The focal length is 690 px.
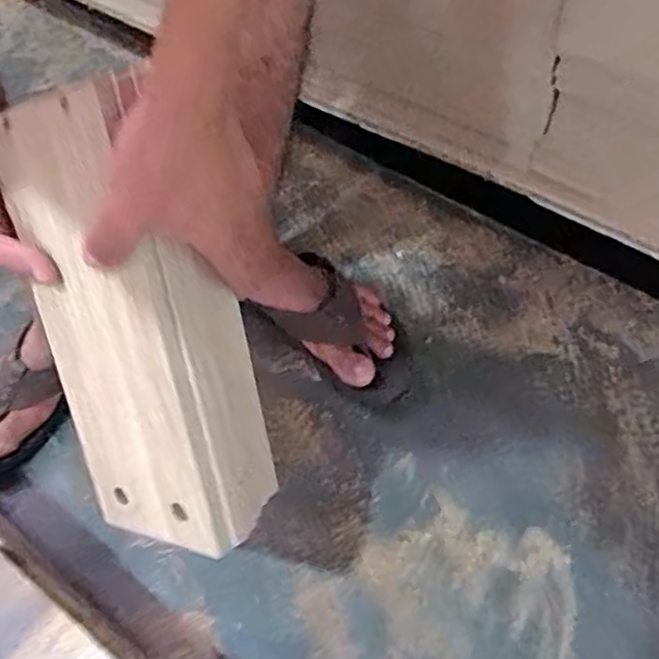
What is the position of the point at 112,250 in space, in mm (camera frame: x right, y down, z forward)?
(-127, -46, 404)

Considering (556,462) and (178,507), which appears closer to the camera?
(178,507)

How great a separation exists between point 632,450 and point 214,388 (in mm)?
437

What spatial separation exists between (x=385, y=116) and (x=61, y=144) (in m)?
0.419

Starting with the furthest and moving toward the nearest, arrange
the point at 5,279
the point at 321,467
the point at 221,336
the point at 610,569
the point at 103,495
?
the point at 5,279
the point at 321,467
the point at 610,569
the point at 103,495
the point at 221,336

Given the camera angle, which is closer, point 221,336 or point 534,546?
point 221,336

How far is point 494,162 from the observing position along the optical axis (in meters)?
0.691

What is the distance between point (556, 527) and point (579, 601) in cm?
6.6

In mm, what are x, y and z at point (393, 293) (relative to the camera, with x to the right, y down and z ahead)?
(72, -40, 783)

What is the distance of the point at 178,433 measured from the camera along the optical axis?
432mm

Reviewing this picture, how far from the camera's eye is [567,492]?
652mm

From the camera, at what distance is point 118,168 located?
389mm

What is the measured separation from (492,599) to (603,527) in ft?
0.405

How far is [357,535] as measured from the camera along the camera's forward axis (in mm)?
637

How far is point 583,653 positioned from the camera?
57.4 centimetres

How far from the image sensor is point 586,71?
1.827 feet

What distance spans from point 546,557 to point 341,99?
0.510m

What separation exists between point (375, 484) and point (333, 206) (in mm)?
351

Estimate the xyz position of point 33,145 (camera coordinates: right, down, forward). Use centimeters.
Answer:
(-18.0, -11.2, 42.0)

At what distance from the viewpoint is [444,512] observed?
2.119ft

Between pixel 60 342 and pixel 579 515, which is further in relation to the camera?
pixel 579 515

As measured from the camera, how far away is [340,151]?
885 mm

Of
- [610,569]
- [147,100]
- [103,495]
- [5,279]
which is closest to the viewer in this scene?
[147,100]
